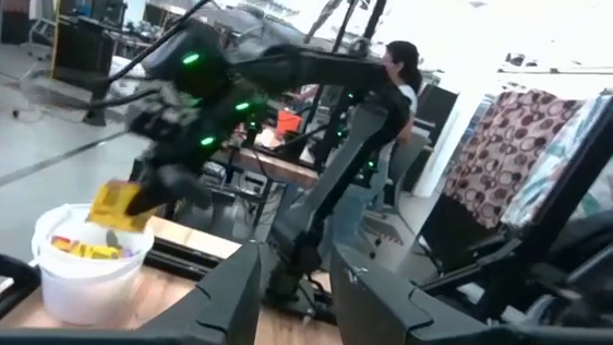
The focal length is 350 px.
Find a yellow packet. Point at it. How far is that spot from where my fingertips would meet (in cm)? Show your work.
Where the fingertips would meet: pixel (299, 261), depth: about 11.0 cm
Yellow packet: pixel (117, 192), depth: about 43.6 cm
Forward = object depth - fingertip depth = 43.6 - 11.0 = 32.6 cm
Right of the fingertips: about -19.4 cm
Down from the fingertips: about -2.8 cm
Total distance = sqrt(forward^2 + right^2 + down^2) = sqrt(32.6^2 + (-19.4)^2 + (-2.8)^2) = 38.0 cm
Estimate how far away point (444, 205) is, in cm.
358.3
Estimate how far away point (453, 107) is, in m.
4.854
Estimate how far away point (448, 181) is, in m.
3.701
